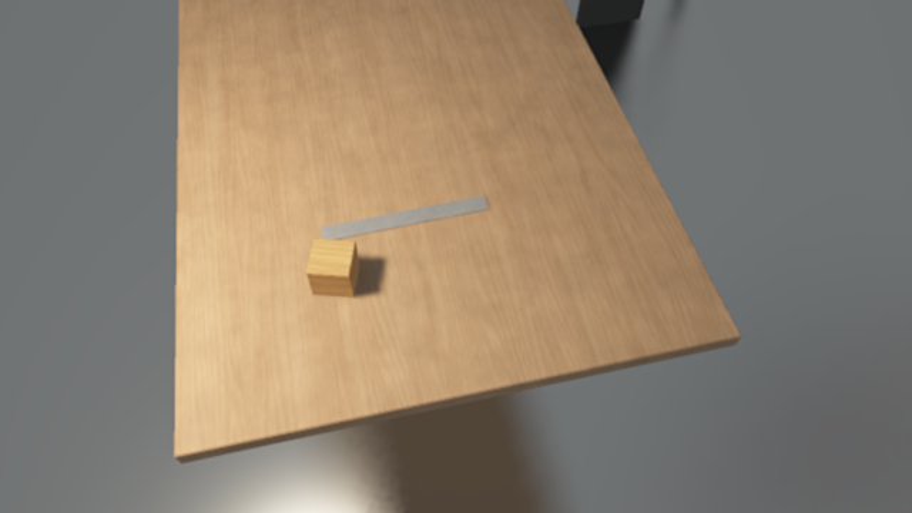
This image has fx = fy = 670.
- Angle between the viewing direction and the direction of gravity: 34°
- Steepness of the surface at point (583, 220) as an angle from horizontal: 0°
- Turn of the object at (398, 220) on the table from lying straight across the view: 14°
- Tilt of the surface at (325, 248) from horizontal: 0°
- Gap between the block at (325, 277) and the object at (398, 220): 35 millimetres
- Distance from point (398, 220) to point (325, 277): 173 millimetres
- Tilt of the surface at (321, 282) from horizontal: 90°
